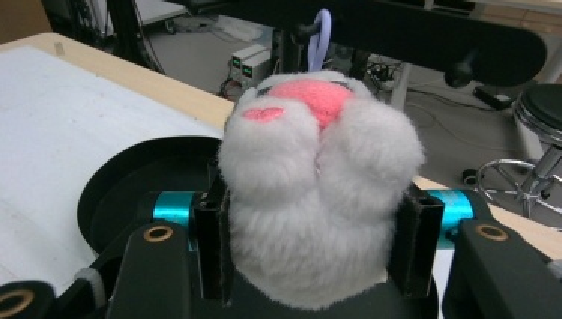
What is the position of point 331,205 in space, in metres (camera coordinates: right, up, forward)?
(0.012, -0.011, 0.081)

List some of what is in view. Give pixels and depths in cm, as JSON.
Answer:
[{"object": "stand", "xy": [401, 30], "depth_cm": 15.8}]

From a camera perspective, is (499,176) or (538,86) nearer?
(538,86)

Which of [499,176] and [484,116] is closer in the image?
[499,176]

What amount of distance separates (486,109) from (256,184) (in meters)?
2.125

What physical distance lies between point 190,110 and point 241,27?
2.346 metres

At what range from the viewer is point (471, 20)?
0.466ft

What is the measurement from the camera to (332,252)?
0.264 feet

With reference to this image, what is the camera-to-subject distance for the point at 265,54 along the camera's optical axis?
181.0 centimetres

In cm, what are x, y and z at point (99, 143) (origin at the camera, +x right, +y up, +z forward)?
(-20.8, 1.8, 36.7)

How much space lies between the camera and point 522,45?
5.43 inches

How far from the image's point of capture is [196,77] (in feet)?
6.283

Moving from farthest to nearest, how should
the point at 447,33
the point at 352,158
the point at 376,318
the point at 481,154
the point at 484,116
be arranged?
the point at 484,116 → the point at 481,154 → the point at 376,318 → the point at 447,33 → the point at 352,158

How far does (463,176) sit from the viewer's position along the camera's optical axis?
1339 mm

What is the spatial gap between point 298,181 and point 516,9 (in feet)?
6.463

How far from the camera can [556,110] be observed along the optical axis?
884 millimetres

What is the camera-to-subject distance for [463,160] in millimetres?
1483

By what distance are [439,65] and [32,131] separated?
0.432 meters
